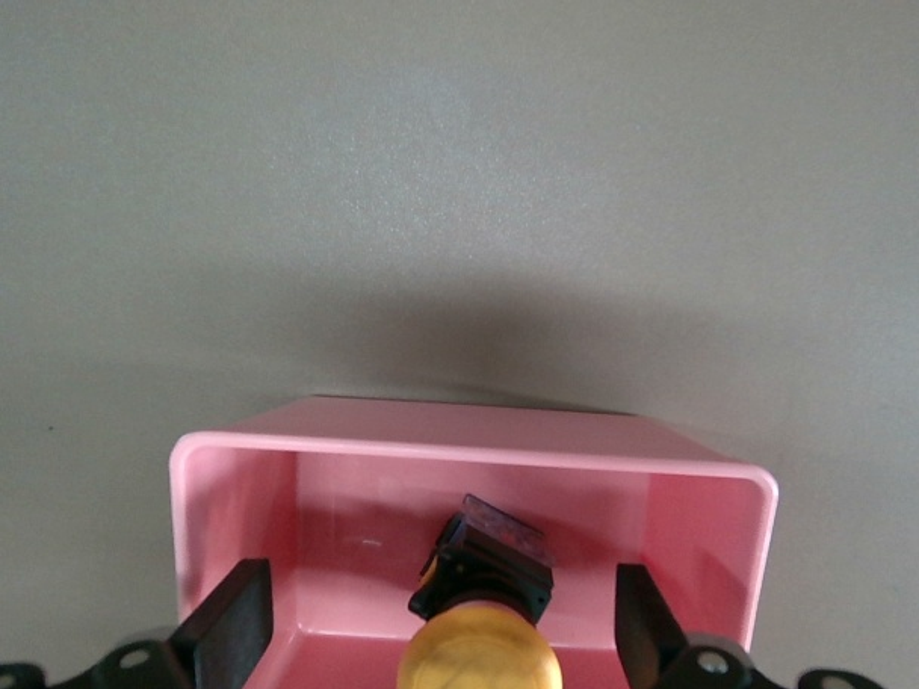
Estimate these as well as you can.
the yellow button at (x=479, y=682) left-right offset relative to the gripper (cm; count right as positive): 0.9
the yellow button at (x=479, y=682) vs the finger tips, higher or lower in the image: lower
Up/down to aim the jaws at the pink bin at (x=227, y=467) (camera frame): up
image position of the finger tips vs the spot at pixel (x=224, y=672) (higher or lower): higher
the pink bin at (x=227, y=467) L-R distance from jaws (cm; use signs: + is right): -5.8
